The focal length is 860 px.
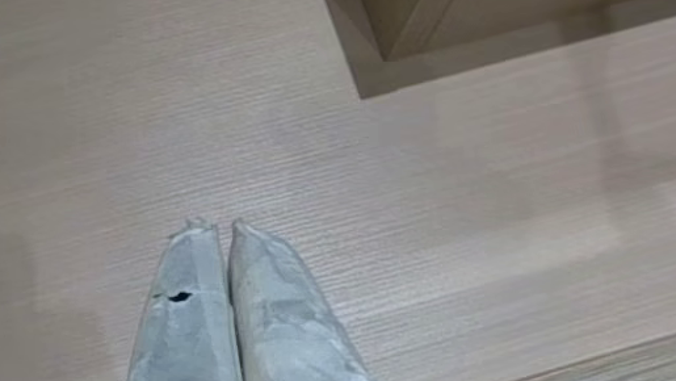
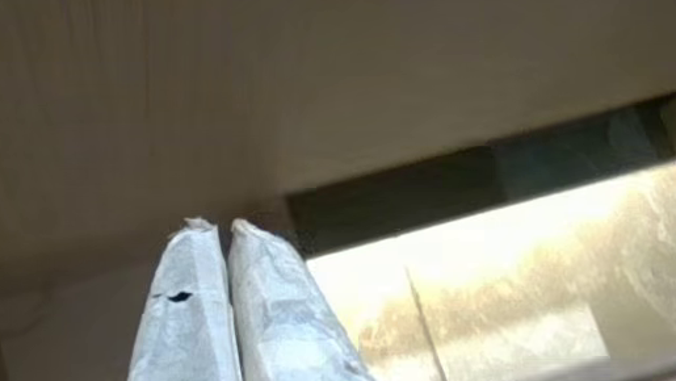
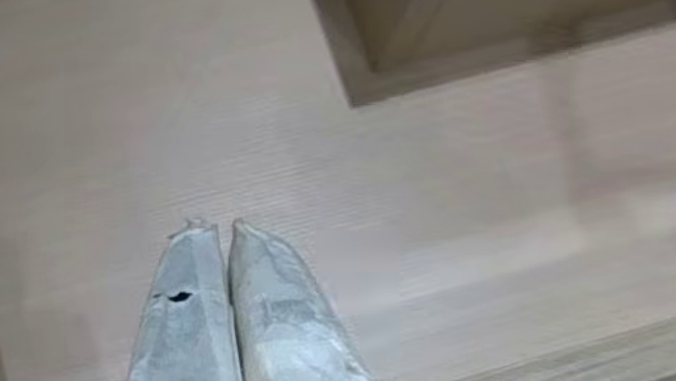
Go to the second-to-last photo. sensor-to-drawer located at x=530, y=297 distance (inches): 30
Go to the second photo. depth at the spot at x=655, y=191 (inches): 32
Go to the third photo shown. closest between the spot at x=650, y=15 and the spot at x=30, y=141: spot at x=30, y=141
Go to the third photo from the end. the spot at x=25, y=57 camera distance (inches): 16
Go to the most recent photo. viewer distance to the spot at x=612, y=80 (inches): 19
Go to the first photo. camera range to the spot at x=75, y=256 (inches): 14
